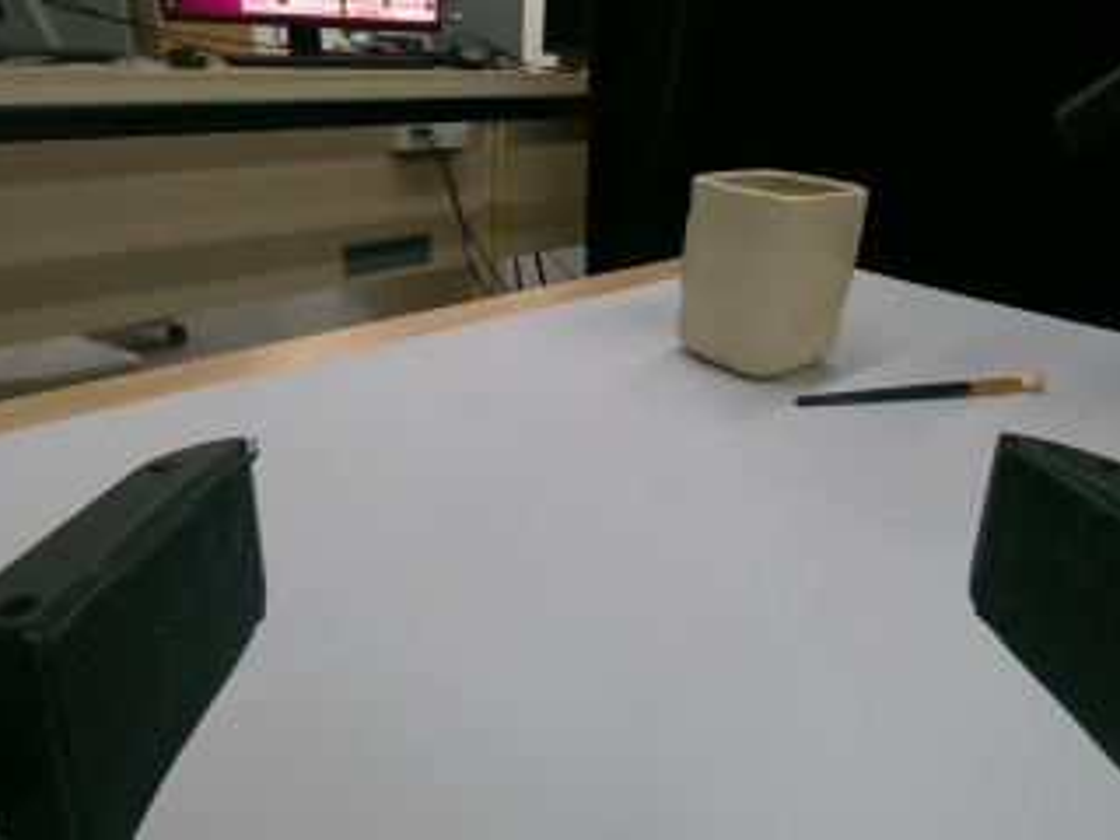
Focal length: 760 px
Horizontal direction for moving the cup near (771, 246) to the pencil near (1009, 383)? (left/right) right
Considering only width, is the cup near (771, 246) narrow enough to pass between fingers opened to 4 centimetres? no
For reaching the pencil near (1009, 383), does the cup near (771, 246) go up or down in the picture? down
